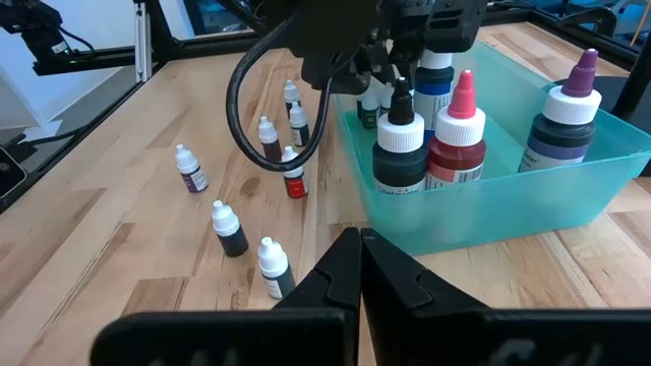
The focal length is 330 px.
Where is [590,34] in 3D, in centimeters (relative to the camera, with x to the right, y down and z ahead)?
(39.0, -22.6, 49.1)

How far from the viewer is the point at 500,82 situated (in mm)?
333

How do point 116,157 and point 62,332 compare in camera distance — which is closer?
point 62,332

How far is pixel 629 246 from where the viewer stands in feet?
0.731

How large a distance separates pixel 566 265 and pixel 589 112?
0.324 ft

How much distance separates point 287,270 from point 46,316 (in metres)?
0.173

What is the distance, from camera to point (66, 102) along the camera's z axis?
172.4 centimetres

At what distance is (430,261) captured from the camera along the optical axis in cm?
23.0

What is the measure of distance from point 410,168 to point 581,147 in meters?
0.107

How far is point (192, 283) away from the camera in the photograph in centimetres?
23.6

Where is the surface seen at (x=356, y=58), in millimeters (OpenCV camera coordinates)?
(20, -95, 248)

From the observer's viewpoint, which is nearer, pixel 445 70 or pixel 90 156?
pixel 445 70

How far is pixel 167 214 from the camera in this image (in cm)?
29.9

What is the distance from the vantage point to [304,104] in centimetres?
44.9

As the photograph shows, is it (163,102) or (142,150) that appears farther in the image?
(163,102)

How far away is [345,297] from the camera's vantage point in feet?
0.203

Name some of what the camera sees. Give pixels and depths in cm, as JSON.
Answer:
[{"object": "bin", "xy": [488, 204], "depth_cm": 20.4}]

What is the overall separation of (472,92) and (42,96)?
210.1 centimetres
